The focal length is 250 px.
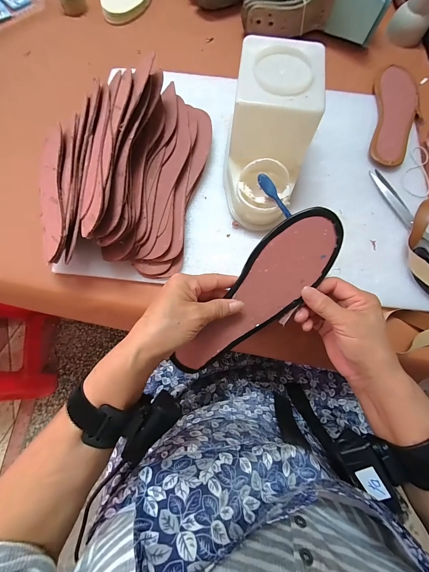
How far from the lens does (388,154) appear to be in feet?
1.215

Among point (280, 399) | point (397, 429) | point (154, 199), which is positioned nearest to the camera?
point (397, 429)

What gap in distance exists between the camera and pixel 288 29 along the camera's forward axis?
1.441ft

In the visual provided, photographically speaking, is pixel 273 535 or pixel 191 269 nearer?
pixel 273 535

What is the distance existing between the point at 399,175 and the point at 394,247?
0.411ft

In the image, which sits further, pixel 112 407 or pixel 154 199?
pixel 154 199

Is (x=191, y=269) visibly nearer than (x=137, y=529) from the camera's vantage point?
No

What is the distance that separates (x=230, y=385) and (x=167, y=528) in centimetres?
27.6

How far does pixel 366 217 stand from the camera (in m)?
0.356

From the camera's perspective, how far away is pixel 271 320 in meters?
0.282

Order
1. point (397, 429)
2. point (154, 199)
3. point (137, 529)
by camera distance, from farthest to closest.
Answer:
point (154, 199) > point (397, 429) > point (137, 529)

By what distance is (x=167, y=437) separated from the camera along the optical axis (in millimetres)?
338

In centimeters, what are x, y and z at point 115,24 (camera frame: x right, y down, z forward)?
(-18.6, -49.2, 46.5)

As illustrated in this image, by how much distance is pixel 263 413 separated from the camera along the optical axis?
35.7 cm

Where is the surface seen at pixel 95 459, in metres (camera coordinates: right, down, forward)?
(-0.106, 0.155, 0.221)

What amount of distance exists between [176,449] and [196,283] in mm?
206

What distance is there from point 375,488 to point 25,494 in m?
0.302

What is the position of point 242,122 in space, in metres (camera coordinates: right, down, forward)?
(0.032, -0.188, 0.285)

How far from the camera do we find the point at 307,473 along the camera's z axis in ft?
0.751

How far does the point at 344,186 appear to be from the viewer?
1.218 feet

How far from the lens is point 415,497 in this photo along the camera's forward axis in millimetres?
237

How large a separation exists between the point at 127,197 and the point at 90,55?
1.232ft

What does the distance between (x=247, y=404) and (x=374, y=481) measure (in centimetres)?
17.4
